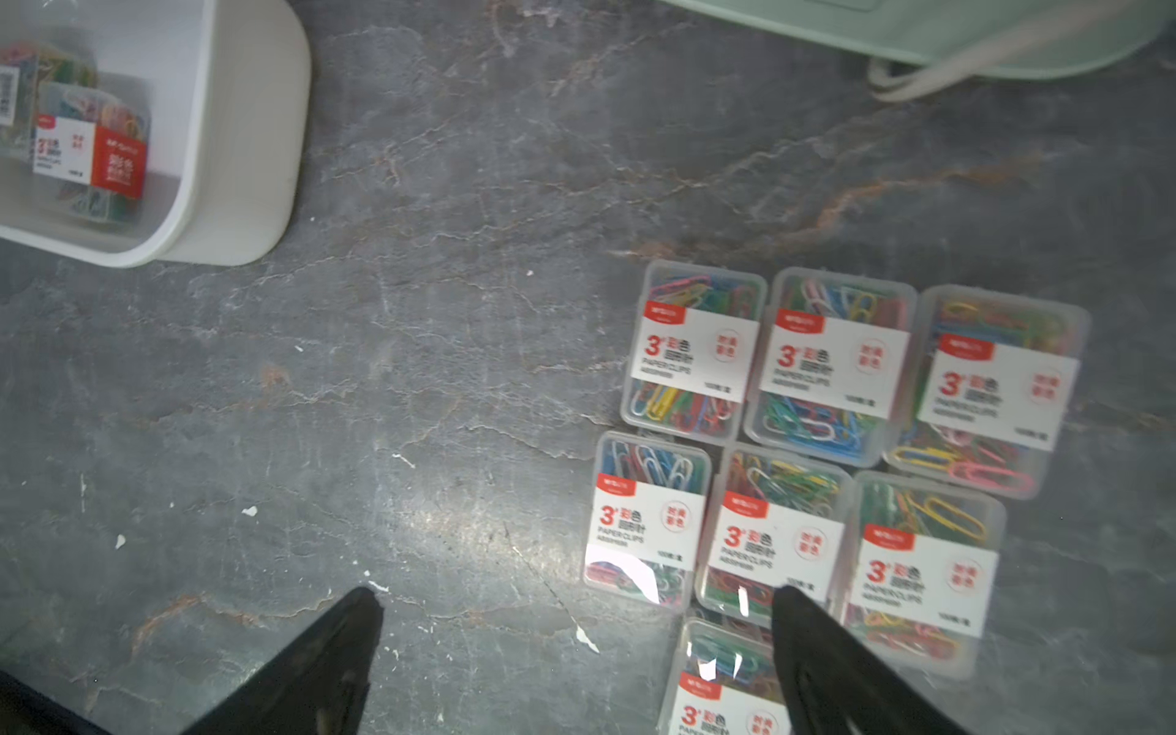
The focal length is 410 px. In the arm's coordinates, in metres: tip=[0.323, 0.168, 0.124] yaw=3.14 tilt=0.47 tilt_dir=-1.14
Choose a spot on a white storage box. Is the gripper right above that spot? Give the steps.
White storage box: pixel (210, 59)
Going straight down, the gripper lands at: (622, 479)
Offset right in the picture ≈ -0.171 m
Offset up in the picture ≈ 0.169 m
Picture right, in the arm's axes = (cos(yaw), sin(yaw)) = (cos(3.14), sin(3.14)) = (-1.000, 0.002)
Picture up, in the arm's axes = (-sin(yaw), cos(yaw)) = (-0.002, -1.000)
Move = offset right × picture right + offset up × picture up = -0.171 × (-1.000, 0.002) + 0.169 × (-0.002, -1.000) = (0.171, -0.169) m
New position = tip + move = (0.323, 0.168) + (0.171, -0.169) = (0.494, -0.001) m
Distance to move = √(0.171² + (-0.169)²) = 0.240 m
Lined up (within 0.02 m)? 0.240 ≥ 0.02, so no
